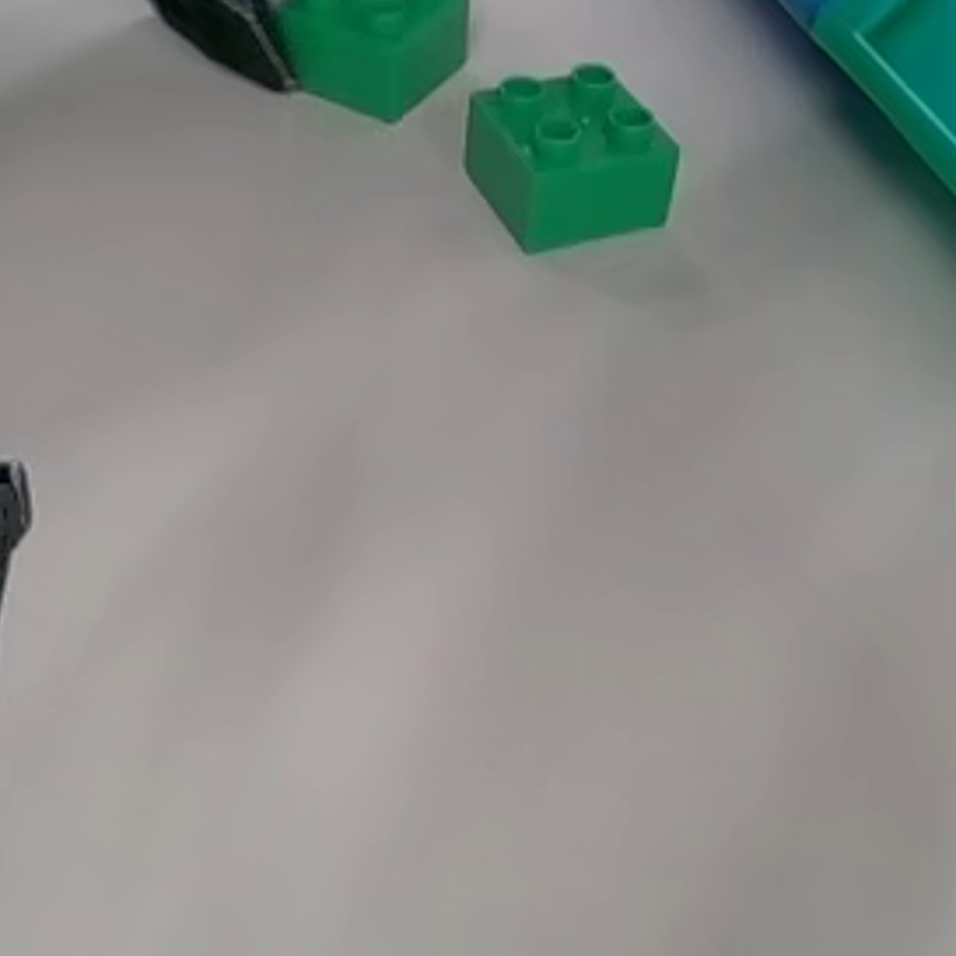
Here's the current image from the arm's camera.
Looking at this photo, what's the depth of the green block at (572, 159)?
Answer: 25.9 centimeters
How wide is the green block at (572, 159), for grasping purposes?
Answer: 4.0 centimeters
